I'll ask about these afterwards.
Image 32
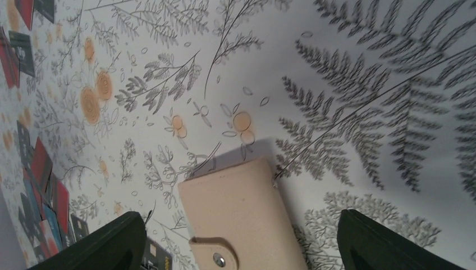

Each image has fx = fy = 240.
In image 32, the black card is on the left.
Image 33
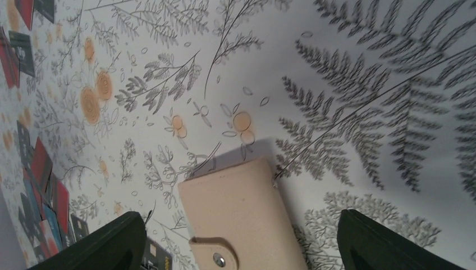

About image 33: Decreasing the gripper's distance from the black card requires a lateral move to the left.
